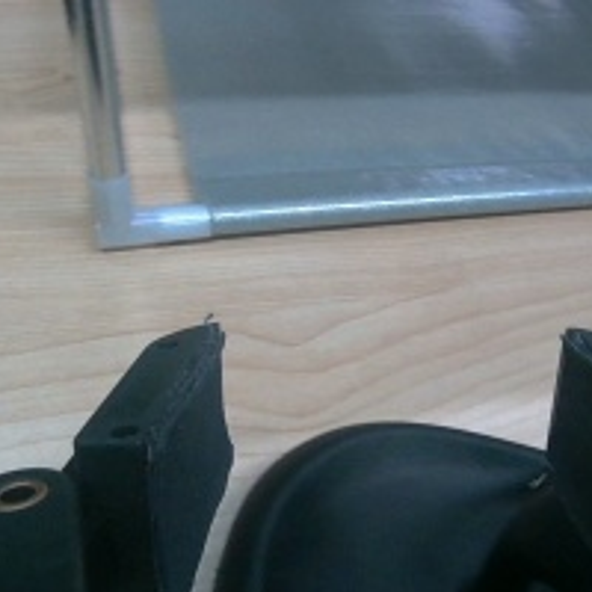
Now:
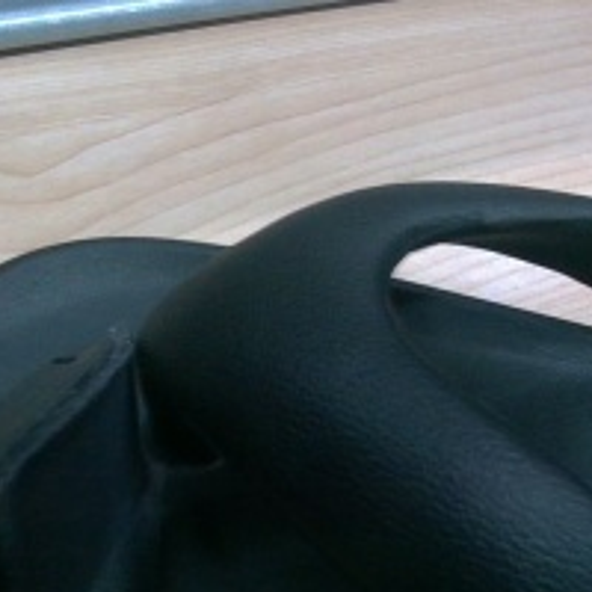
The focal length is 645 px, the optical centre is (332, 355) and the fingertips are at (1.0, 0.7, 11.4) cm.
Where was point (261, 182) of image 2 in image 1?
[483, 368]
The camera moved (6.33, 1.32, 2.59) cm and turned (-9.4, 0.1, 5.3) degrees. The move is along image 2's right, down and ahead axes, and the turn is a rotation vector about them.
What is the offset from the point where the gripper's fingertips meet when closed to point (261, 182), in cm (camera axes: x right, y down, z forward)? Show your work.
Match in image 1: (483, 368)
Lens distortion: small
With the camera's turn undone = (483, 368) rotated by (9.4, -0.1, -5.3) degrees = (479, 247)
Disparity in x = 479 - 261 = 218 px
Pixels from centre = 479 - 332 = 147 px
Depth = (focal length · move right - pixels from centre · move ahead) / disparity = (645 · 6.33 - 147 · 2.59) / 218 = (4082.85 - 380.73) / 218 = 3702.12 / 218 = 17.0 cm
Right of the camera = (x - centre x) · depth / focal length = (261 - 332) · 17.0 / 645 = -1.9 cm
Down from the camera = (y - centre y) · depth / focal length = (182 - 355) · 17.0 / 645 = -4.6 cm
From the fingertips = (right, down, depth) - fingertips = (-1.9, -4.6, 17.0) - (1.0, 0.7, 11.4) = (-2.9, -5.3, 5.6) cm
If I closed now, would that point be between the fingertips? no
